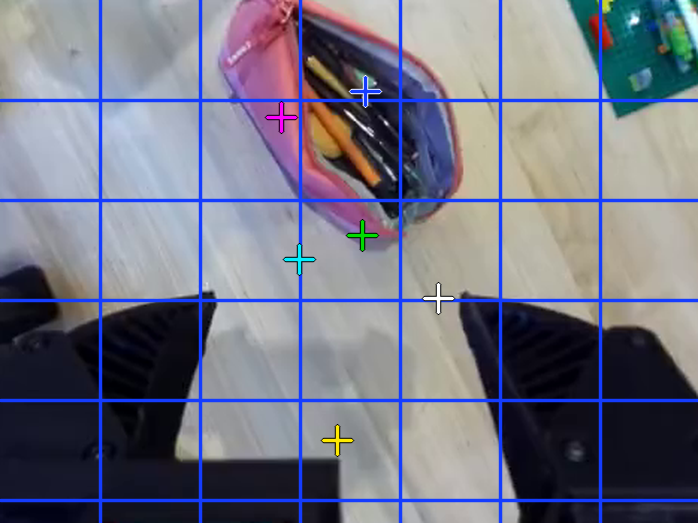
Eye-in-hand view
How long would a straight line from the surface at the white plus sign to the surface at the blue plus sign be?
188 millimetres
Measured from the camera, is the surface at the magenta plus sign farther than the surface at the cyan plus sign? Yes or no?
No
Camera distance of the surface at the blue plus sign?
429 millimetres
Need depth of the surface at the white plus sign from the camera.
487 millimetres
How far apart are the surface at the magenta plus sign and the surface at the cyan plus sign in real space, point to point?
125 millimetres
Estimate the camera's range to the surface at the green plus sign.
475 millimetres
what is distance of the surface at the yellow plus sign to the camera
465 millimetres
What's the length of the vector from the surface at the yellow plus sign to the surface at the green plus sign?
176 millimetres
